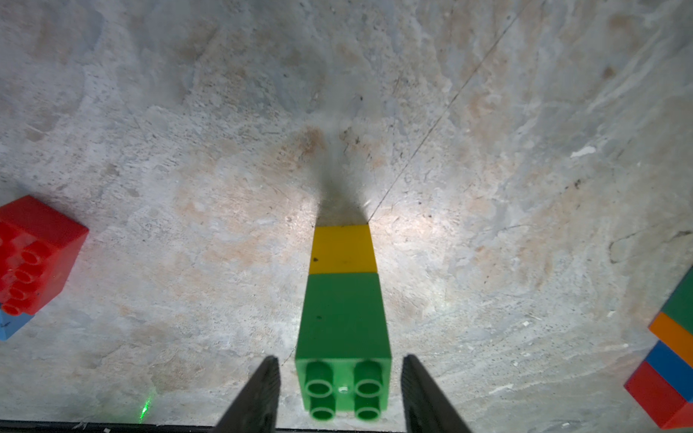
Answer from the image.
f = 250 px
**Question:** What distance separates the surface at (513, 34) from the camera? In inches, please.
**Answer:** Roughly 4.2 inches from the viewpoint.

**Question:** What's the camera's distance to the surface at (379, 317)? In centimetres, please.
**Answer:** About 9.4 centimetres from the camera.

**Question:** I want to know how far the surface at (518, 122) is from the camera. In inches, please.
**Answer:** That's 4.9 inches.

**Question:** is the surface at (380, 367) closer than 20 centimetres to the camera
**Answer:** yes

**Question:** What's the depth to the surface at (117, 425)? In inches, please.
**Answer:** It's about 9.9 inches away.

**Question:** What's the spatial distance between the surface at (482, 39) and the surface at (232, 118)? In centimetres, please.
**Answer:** My estimate is 11.4 centimetres.

